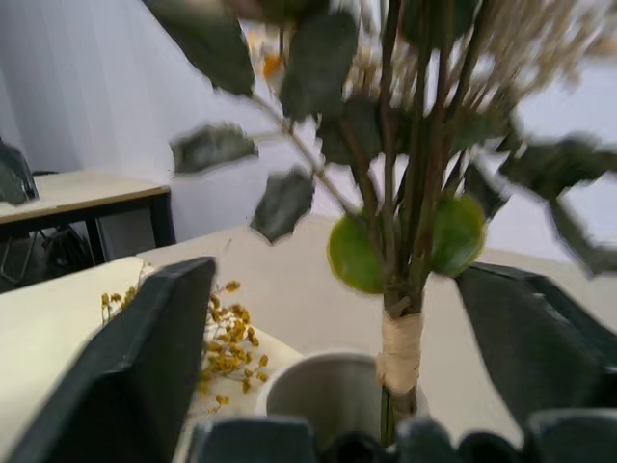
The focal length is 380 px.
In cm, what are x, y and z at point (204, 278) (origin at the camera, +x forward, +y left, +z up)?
(9.6, 2.5, -1.2)

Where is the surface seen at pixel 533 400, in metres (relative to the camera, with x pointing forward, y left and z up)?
(0.072, -0.044, -0.033)

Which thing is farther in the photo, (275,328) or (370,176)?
(275,328)

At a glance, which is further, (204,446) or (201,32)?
(201,32)

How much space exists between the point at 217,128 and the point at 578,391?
0.112 meters

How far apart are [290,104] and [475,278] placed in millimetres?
64

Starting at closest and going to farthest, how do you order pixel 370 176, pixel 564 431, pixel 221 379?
pixel 564 431
pixel 370 176
pixel 221 379

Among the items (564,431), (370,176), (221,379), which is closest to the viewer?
(564,431)

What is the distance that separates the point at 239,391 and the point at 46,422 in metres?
0.307

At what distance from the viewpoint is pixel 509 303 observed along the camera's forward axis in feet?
0.263

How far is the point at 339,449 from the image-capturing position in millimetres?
53

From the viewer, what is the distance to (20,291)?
58.5cm

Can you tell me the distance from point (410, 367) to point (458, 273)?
45 millimetres

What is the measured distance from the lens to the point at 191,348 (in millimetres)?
80

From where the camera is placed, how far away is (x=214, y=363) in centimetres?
36.0

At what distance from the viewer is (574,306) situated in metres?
0.070

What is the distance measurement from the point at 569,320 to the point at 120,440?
79 mm

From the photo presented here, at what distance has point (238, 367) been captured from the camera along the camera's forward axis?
0.362 meters

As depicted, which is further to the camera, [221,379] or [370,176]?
[221,379]

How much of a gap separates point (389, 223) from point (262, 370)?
0.964 ft

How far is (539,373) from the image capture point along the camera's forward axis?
0.071 m

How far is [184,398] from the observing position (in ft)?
0.246

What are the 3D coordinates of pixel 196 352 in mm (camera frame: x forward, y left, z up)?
(83, 24, -27)
